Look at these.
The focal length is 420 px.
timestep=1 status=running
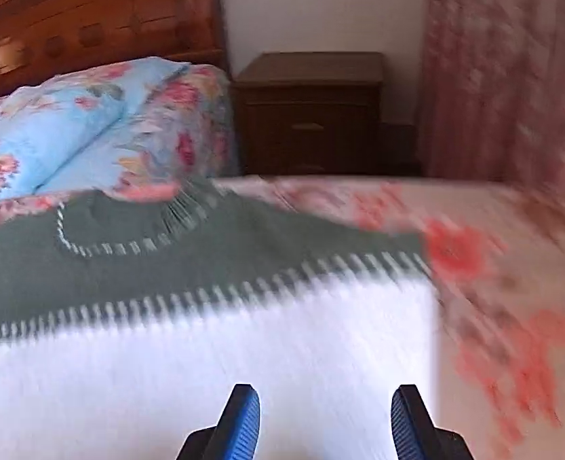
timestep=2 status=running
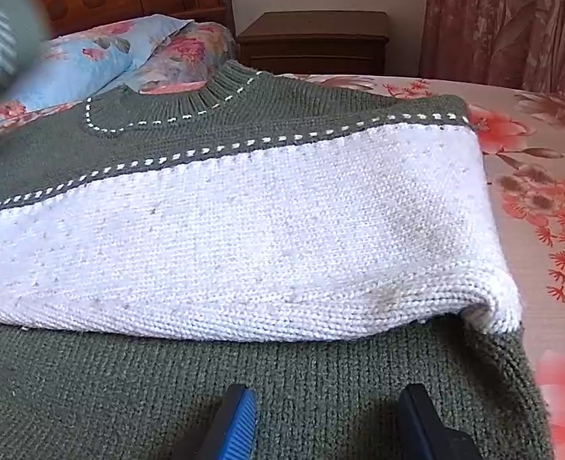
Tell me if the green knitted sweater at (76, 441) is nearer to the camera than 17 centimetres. yes
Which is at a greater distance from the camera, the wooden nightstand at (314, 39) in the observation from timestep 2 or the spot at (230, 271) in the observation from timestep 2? wooden nightstand at (314, 39) in the observation from timestep 2
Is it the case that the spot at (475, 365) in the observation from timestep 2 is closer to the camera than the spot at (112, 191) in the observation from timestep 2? yes
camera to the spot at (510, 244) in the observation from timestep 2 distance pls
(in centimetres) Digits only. 17.5
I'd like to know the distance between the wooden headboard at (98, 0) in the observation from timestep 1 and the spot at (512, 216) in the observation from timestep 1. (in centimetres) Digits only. 169.1
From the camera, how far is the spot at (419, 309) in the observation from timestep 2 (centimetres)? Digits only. 12.8
